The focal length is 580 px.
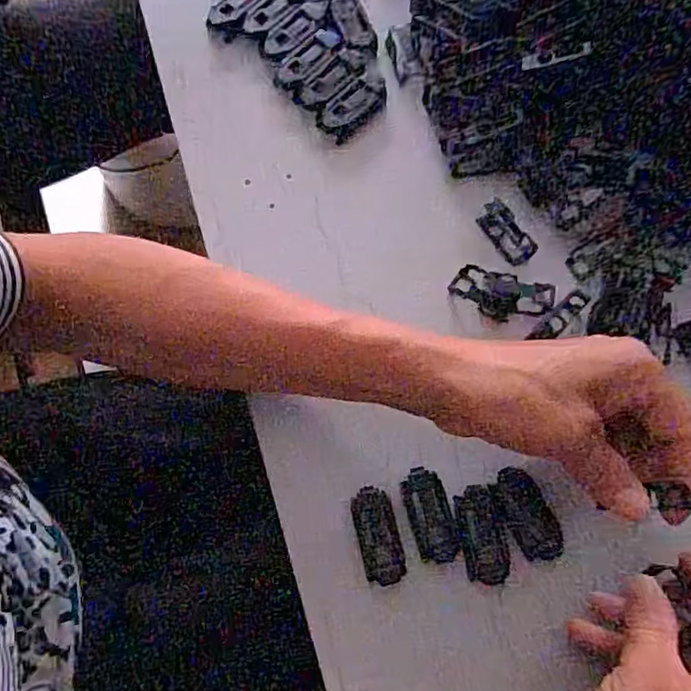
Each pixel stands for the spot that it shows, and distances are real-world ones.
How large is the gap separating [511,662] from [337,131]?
0.33 m

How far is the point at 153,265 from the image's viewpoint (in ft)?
0.92

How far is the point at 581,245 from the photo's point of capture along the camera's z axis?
366 mm

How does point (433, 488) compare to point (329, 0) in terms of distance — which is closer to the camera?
point (433, 488)

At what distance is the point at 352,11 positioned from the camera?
40.6 cm

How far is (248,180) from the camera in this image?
37.8cm

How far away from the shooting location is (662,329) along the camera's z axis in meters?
0.35

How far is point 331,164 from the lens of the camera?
386mm

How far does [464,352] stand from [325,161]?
0.19 meters

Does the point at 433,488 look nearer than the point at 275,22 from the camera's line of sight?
Yes

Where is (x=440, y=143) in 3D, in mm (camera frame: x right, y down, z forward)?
(60, -128, 386)

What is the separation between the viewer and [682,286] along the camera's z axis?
0.36m

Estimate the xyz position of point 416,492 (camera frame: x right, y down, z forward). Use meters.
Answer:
(0.039, 0.081, 0.317)

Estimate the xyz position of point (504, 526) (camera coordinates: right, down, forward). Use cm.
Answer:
(8.5, 9.8, 31.1)

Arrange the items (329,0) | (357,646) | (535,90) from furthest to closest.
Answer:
(329,0)
(535,90)
(357,646)

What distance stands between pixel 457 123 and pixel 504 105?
2.9 centimetres

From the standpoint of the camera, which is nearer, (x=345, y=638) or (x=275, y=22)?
(x=345, y=638)

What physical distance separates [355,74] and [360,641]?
1.141 feet

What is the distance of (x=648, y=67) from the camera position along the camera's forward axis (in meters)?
0.36

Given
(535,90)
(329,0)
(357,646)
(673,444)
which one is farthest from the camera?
(329,0)

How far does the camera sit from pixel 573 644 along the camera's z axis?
293 millimetres

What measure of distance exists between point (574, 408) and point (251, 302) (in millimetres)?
154
